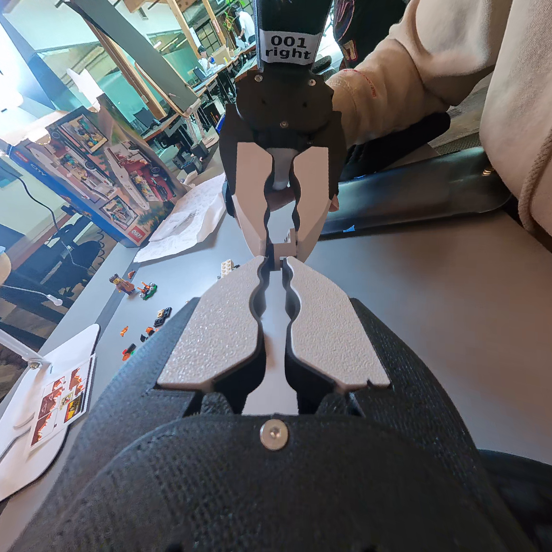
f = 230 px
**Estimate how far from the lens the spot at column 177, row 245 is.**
45.9 cm.

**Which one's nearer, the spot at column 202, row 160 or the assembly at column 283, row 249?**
The assembly at column 283, row 249.

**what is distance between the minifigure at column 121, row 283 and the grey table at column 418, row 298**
46.2 cm.

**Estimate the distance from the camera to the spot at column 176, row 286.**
38.5 cm.

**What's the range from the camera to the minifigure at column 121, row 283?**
42.2 cm.

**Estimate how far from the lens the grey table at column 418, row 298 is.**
19.8 cm.

